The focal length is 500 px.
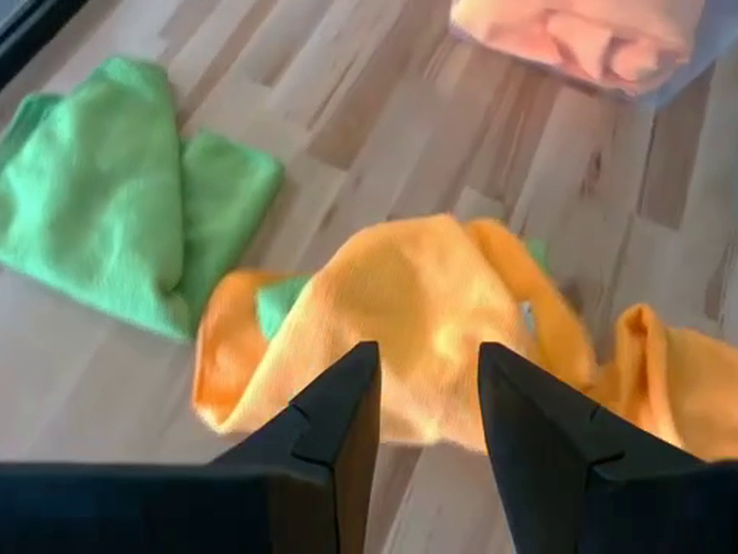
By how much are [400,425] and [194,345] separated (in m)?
0.15

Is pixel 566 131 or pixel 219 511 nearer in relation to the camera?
pixel 219 511

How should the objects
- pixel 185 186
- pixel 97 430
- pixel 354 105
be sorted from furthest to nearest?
pixel 354 105 → pixel 185 186 → pixel 97 430

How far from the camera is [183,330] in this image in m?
0.33

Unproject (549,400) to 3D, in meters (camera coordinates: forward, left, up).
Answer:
(0.075, -0.028, -0.019)

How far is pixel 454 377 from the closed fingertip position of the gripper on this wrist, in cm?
18.1

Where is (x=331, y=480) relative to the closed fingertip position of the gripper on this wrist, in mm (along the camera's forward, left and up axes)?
(-54, 19, -3)

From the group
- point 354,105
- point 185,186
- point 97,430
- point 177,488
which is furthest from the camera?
point 354,105

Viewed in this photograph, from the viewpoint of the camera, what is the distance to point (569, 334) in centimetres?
29.6

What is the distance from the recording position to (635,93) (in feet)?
1.43

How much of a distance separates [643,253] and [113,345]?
397 millimetres

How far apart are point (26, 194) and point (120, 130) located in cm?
7.6

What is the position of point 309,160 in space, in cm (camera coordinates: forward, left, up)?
(39.7, 4.6, 9.2)

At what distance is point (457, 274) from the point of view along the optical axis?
1.019 feet

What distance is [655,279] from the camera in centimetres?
38.0

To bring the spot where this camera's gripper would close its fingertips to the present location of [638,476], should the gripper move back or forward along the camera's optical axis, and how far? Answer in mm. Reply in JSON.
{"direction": "back", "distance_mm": 55}

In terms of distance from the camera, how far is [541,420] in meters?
0.07

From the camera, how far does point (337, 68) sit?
1.423 ft

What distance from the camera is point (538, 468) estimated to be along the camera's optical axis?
0.237ft

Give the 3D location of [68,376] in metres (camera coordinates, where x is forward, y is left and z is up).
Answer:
(0.326, 0.193, -0.064)

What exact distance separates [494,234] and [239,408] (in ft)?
0.65

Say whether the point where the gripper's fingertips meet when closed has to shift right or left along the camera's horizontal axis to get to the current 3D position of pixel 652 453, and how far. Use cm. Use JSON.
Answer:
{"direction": "right", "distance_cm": 2.0}

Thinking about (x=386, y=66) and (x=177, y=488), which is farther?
(x=386, y=66)

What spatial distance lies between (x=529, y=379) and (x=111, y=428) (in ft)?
1.01

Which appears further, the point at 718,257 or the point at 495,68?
the point at 495,68

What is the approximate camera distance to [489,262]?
315 mm

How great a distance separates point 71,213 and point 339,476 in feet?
1.13
